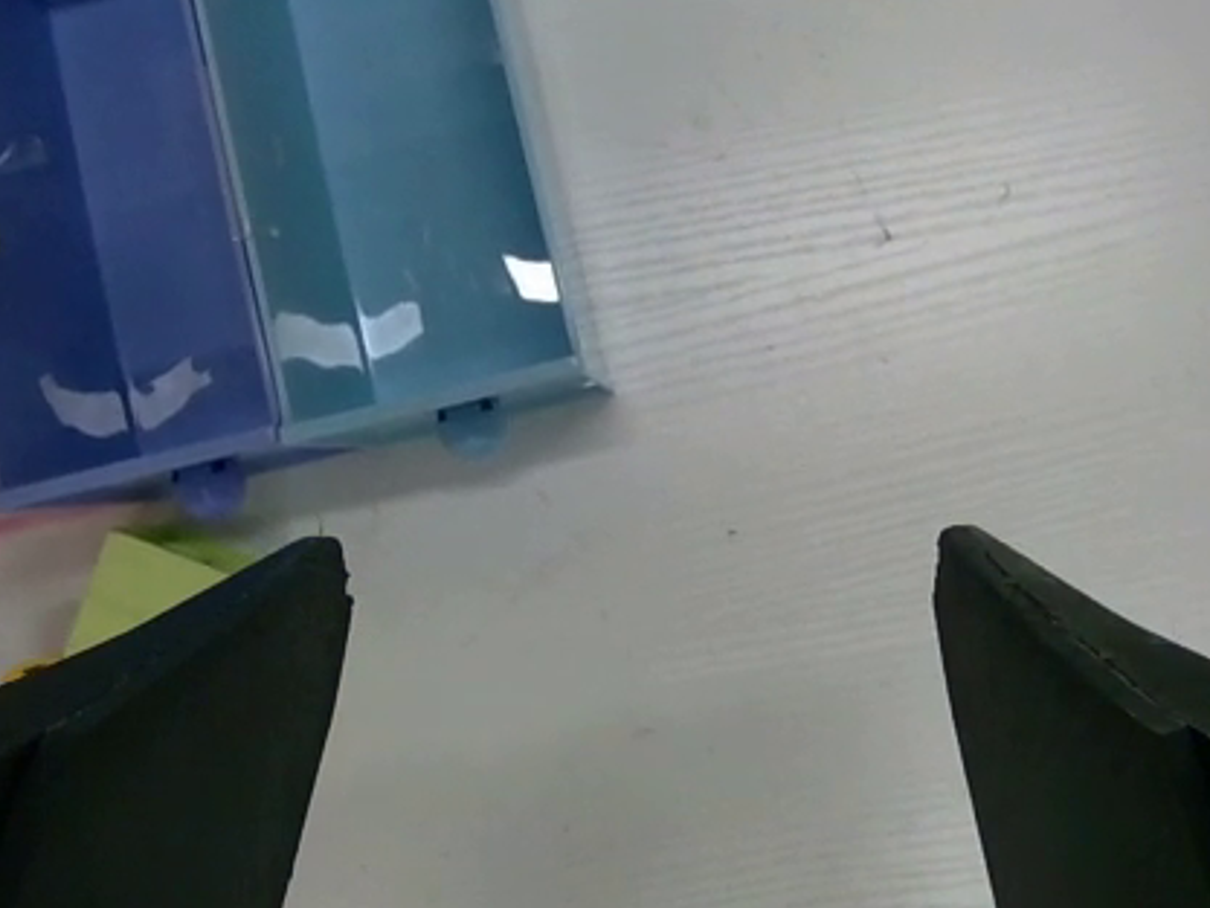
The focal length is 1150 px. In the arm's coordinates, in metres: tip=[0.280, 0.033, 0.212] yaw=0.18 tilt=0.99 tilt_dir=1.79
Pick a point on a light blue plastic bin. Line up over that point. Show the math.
Light blue plastic bin: pixel (413, 279)
Spot straight below the gripper: (699, 550)
Offset right in the image ≈ -0.085 m
Offset up in the image ≈ 0.081 m
Image right, in the arm's axes = (cos(yaw), sin(yaw)) = (cos(0.18), sin(0.18)) = (0.984, 0.179)
Image up, in the arm's axes = (-sin(yaw), cos(yaw)) = (-0.179, 0.984)
Move = offset right * image right + offset up * image up = -0.085 * (0.984, 0.179) + 0.081 * (-0.179, 0.984) = (-0.098, 0.064) m
Target = tip + move = (0.280, 0.033) + (-0.098, 0.064) = (0.182, 0.097) m
Distance to move = sqrt((-0.098)^2 + 0.064^2) = 0.117 m
Lined up to begin with (within 0.02 m)? 0.117 >= 0.02, so no
